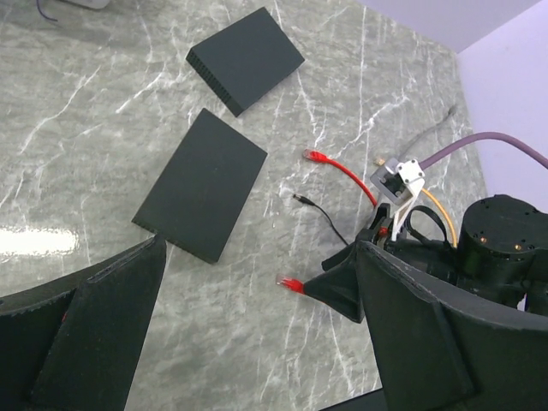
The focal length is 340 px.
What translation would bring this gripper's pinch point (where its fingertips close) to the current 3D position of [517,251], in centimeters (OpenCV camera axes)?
(18.3, 1.4, 9.1)

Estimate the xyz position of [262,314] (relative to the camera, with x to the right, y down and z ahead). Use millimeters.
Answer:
(-13, 131, 409)

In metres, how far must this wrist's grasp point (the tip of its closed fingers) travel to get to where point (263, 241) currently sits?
0.29

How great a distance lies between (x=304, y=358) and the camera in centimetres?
42.5

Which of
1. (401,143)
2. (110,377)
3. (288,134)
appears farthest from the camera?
(401,143)

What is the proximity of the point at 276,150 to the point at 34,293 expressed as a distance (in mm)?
414

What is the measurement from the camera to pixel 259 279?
0.42 m

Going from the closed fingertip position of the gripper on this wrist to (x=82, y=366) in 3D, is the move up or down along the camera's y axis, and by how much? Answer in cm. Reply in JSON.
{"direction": "down", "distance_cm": 2.4}

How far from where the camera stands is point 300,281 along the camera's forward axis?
450 millimetres

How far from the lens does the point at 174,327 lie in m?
0.35

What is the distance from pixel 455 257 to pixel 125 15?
18.10 inches

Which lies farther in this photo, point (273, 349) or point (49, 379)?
point (273, 349)

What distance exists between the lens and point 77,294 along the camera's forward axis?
85mm

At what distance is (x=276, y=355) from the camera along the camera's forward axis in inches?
16.02

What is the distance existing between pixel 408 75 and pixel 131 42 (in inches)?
22.20

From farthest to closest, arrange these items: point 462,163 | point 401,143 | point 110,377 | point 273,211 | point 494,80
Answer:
point 494,80, point 462,163, point 401,143, point 273,211, point 110,377

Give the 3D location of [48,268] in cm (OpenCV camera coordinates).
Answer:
(-20.8, 5.6, 30.8)

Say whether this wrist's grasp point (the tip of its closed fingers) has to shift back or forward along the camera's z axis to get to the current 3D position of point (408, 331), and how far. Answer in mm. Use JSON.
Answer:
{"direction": "back", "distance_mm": 56}

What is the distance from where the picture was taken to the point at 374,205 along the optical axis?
55.8 cm

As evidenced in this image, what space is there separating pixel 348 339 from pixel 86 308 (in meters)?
0.44

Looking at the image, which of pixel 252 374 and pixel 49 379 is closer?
pixel 49 379

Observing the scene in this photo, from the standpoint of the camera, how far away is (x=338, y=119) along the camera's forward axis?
1.846 feet

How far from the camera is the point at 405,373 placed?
0.10 meters

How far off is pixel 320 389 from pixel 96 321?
405 millimetres

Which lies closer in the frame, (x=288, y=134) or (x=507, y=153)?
(x=288, y=134)

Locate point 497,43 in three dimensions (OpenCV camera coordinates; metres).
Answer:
(0.540, -0.395, 0.795)

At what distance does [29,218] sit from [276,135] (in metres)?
0.31
